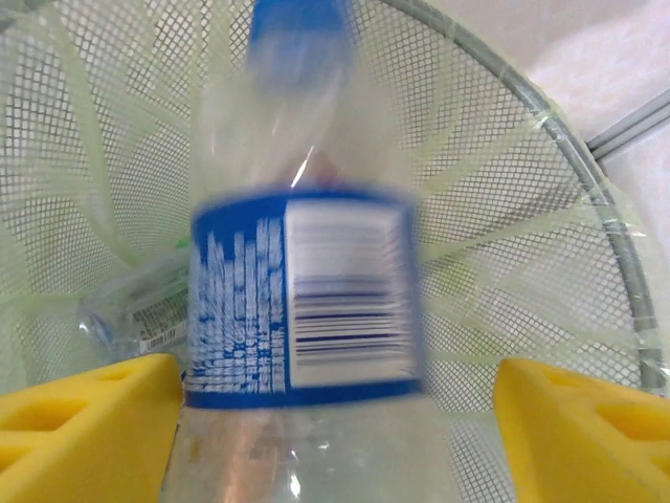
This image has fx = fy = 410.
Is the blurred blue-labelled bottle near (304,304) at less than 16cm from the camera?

yes

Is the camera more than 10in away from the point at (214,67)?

no

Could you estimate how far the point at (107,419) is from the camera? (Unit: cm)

around 6.7cm

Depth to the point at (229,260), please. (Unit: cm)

around 9.7cm

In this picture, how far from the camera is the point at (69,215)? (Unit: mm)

around 177mm

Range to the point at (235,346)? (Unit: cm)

around 9.3cm

